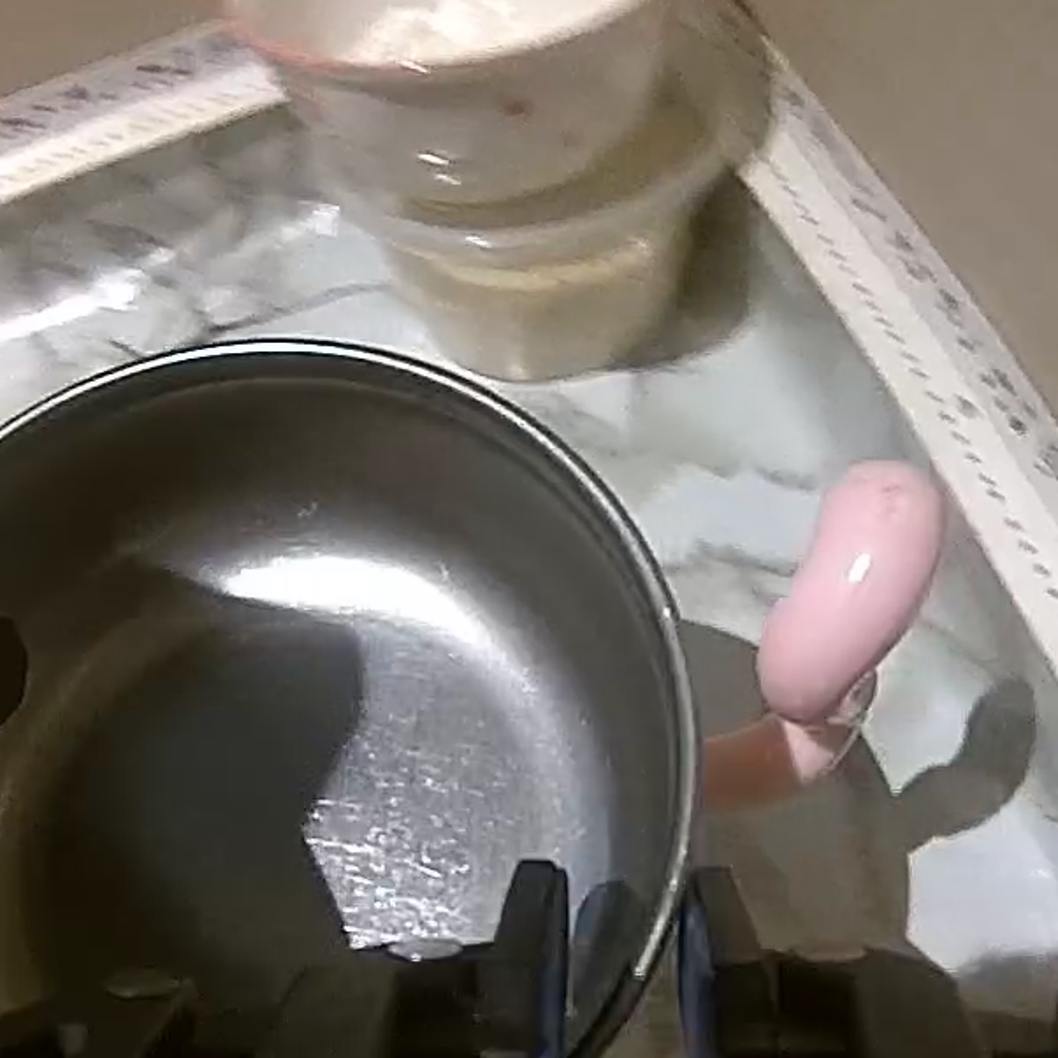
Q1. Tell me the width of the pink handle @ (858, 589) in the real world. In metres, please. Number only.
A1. 0.014

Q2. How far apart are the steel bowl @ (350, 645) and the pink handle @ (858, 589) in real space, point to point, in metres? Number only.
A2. 0.076

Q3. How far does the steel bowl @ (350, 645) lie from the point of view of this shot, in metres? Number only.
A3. 0.187

